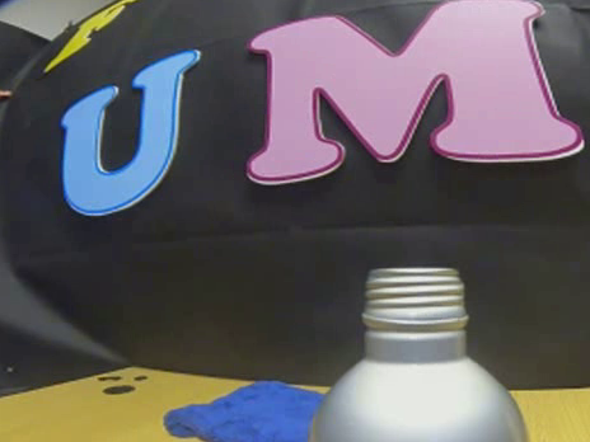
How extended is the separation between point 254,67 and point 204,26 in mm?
166

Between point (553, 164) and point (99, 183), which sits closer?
point (553, 164)

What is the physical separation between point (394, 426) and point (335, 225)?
38.9 cm

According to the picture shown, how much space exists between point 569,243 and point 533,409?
0.213m

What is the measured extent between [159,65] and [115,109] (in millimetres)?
100

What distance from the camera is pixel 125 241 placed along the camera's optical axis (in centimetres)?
59.2

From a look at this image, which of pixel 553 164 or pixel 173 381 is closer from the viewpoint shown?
pixel 553 164

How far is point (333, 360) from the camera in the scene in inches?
18.90

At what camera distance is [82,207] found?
0.604 meters

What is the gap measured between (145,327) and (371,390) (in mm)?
588

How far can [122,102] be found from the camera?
1.928ft

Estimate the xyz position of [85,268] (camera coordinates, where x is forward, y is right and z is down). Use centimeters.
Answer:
(59.3, -34.3, 6.3)

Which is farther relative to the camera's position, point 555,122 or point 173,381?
point 173,381

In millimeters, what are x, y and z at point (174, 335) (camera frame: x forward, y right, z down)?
(587, -194, 186)

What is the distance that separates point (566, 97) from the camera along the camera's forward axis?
34.6 centimetres

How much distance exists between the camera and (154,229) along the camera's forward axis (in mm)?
583

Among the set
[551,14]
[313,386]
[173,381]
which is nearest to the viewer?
[551,14]

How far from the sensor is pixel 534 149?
0.363 m

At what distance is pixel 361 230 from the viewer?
45.3 cm

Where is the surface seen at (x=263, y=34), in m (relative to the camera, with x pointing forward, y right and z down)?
(0.513, -0.063, -0.293)

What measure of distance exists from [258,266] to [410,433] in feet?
1.449

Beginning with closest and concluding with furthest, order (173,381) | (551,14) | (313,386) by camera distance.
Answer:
(551,14)
(313,386)
(173,381)

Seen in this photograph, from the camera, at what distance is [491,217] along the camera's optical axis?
38.8 cm
